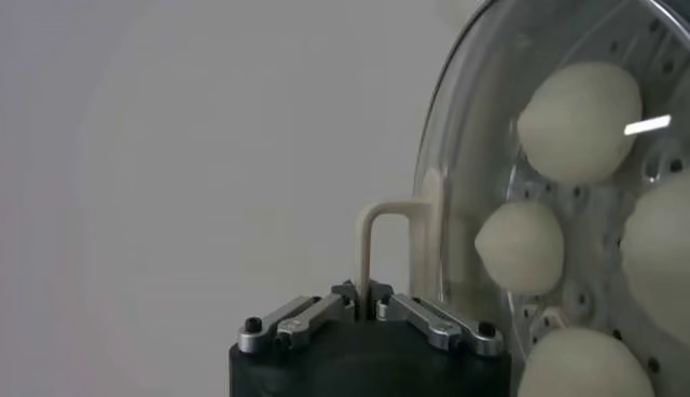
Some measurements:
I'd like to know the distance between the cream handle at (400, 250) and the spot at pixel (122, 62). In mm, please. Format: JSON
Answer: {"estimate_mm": 464}
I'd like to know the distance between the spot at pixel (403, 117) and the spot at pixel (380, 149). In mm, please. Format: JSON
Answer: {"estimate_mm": 57}
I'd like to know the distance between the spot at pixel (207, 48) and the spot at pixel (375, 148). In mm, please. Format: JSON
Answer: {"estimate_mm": 273}
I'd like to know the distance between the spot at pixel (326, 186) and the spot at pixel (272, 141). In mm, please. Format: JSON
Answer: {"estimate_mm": 97}
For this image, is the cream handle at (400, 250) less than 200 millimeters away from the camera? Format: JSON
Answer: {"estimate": false}
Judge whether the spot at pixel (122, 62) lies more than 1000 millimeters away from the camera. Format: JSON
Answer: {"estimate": false}
